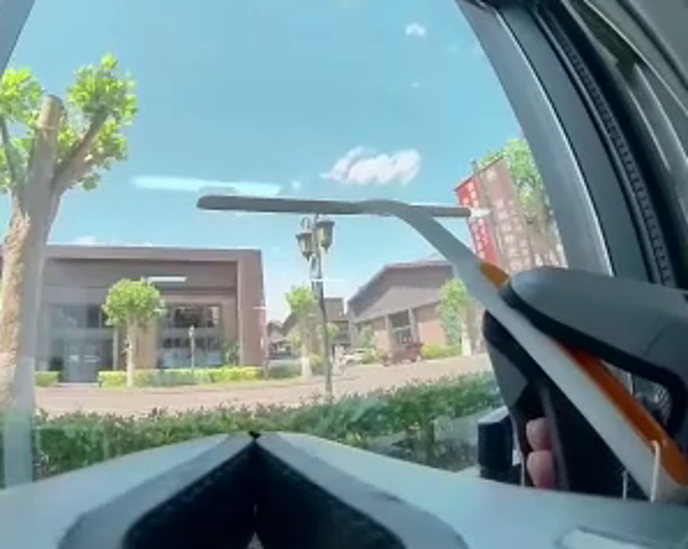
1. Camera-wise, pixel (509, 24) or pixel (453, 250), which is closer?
pixel (453, 250)
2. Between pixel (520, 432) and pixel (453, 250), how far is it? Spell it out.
nine centimetres
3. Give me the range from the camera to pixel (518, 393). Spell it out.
fourteen centimetres
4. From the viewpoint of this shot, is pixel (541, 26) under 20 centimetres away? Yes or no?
no
